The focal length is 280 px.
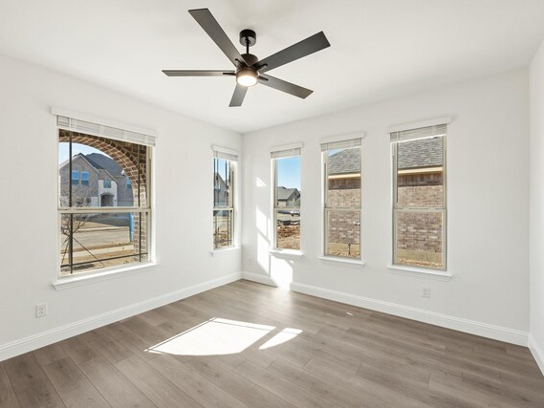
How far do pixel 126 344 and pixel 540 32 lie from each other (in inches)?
178

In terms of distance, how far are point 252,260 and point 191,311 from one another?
1.63 meters

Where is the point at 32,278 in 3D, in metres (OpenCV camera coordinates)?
(-2.30, 0.71, 2.55)

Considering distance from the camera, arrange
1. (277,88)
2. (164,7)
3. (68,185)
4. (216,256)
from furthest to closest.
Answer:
(216,256)
(68,185)
(277,88)
(164,7)

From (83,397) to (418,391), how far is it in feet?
8.12

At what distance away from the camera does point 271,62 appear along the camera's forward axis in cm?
201

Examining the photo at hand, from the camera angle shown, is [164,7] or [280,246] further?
[280,246]

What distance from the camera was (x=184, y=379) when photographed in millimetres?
2186

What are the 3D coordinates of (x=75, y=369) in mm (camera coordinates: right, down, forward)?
(-1677, 1405, 2278)

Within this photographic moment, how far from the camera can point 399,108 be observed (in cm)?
351

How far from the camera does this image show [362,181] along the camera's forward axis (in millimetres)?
3793

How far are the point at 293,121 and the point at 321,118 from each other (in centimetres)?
48

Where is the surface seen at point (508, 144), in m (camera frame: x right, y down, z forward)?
(2.36, -0.60, 2.87)

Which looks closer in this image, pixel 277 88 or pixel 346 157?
pixel 277 88

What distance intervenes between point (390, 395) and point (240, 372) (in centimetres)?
116

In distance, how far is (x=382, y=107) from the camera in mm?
3631

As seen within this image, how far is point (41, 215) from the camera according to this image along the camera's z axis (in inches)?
103

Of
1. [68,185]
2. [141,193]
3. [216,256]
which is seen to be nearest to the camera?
[68,185]

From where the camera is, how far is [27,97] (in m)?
2.53

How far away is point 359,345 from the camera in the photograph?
2787mm

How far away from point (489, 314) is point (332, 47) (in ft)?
10.2

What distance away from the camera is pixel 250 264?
4.97m

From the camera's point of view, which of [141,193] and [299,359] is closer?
[299,359]
